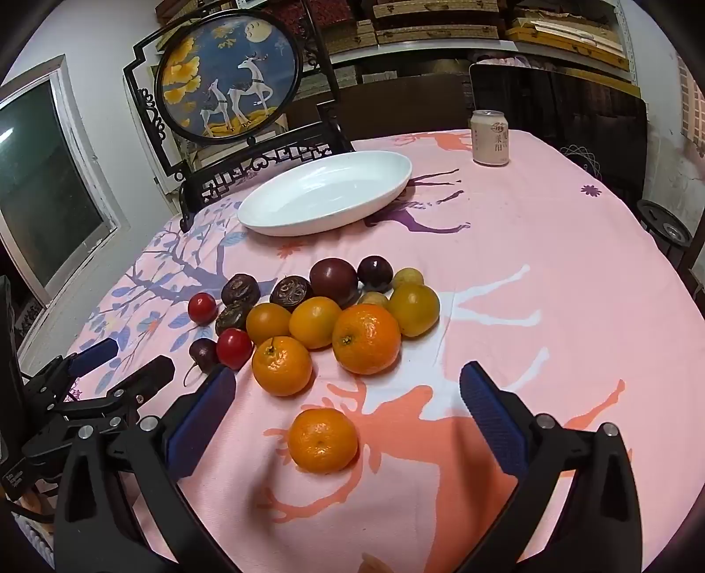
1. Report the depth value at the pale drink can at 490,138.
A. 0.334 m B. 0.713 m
A
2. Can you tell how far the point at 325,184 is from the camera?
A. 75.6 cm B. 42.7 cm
B
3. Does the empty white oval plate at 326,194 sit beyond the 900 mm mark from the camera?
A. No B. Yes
A
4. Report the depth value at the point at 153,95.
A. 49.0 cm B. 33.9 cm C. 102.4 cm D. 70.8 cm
B
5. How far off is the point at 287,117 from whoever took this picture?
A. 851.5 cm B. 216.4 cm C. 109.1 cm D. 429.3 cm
C
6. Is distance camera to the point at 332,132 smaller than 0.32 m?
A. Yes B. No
B
